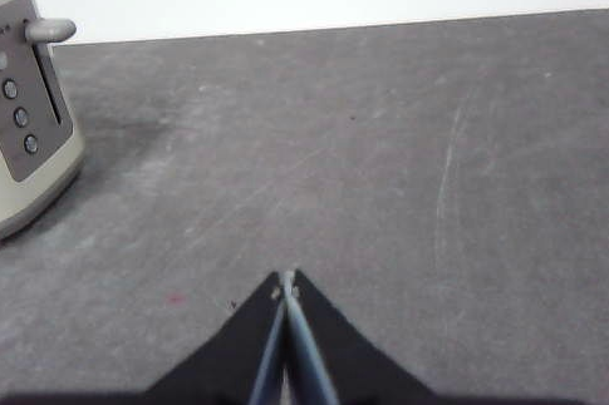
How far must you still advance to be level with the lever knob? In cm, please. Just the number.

28.8

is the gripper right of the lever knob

Yes

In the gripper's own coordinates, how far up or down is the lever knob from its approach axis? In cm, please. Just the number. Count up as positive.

2.5

